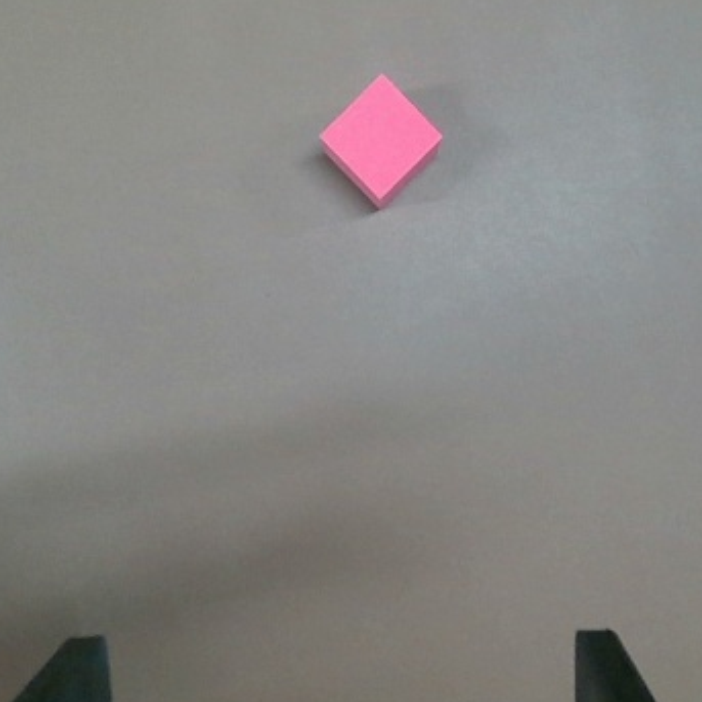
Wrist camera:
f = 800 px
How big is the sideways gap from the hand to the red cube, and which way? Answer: Close to 0.005 metres right.
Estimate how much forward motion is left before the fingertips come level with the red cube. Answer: 0.380 metres more.
